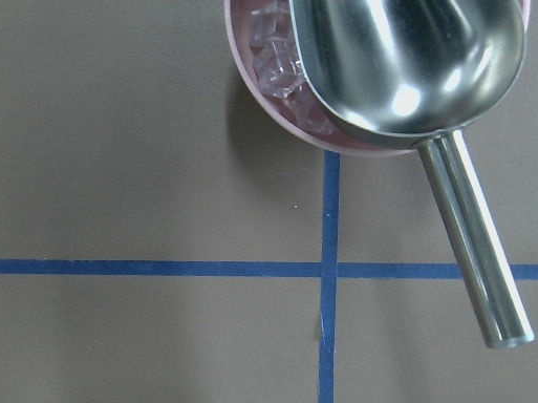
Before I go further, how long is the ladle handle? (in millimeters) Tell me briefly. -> From one end to the other, the ladle handle is roughly 93 mm.
